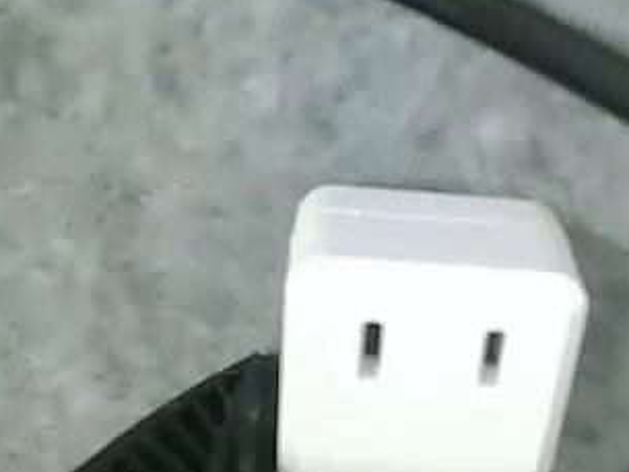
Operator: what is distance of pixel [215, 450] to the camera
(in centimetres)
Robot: 10.9 cm
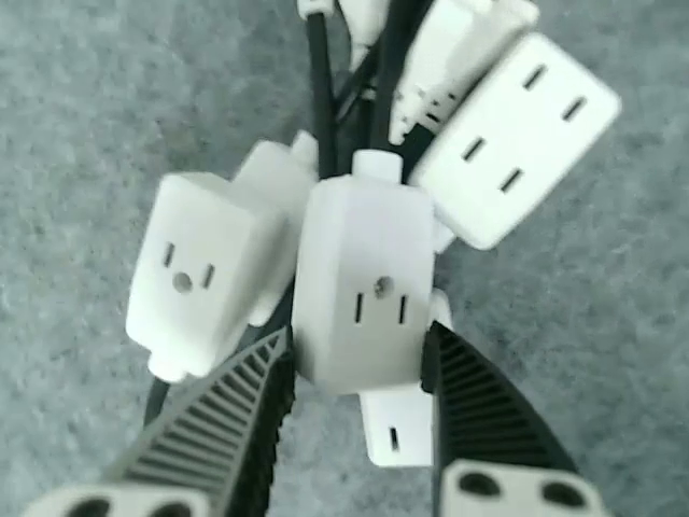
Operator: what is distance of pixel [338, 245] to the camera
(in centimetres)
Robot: 11.4 cm
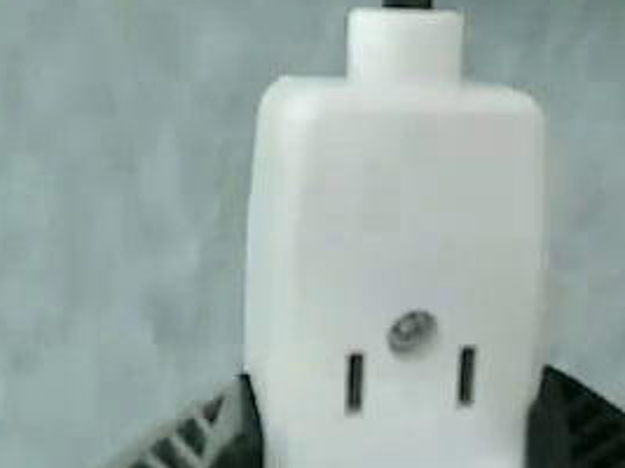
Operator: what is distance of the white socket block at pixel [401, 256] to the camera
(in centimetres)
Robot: 11.7 cm
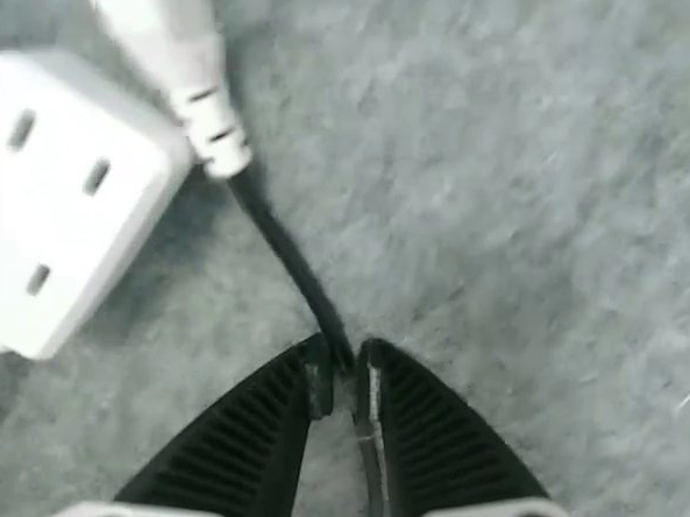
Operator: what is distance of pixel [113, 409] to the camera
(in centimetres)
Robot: 14.0 cm
